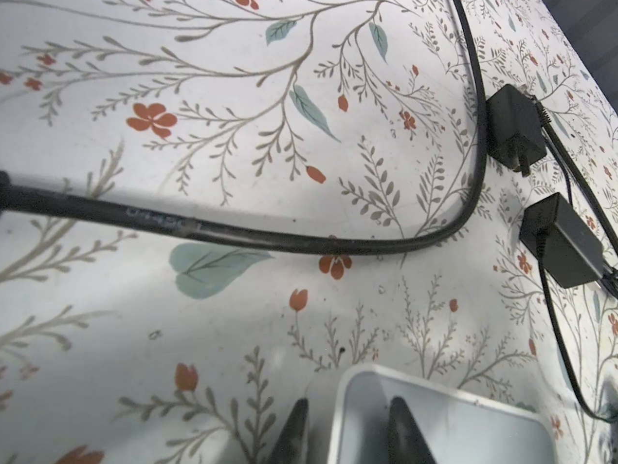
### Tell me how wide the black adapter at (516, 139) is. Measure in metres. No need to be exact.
about 0.04 metres

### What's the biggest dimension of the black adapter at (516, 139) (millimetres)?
about 58 millimetres

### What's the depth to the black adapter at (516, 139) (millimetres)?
about 227 millimetres

